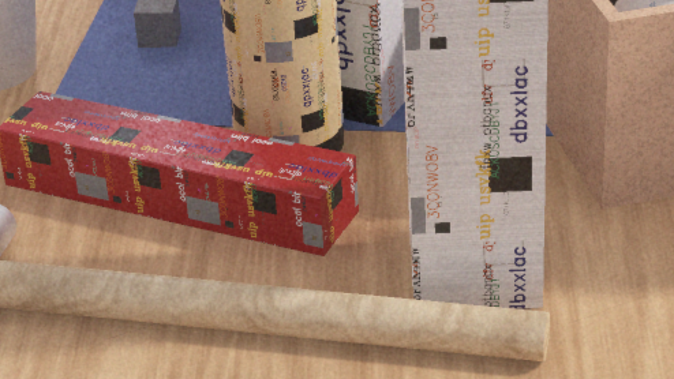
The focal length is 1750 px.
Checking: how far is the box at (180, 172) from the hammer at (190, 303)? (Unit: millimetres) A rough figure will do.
Around 101mm
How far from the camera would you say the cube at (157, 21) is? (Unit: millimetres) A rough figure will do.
Around 1163mm
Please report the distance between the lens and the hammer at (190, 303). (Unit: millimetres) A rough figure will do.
Around 904mm
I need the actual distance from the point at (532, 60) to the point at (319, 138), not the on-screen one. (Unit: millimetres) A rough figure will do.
Around 226mm
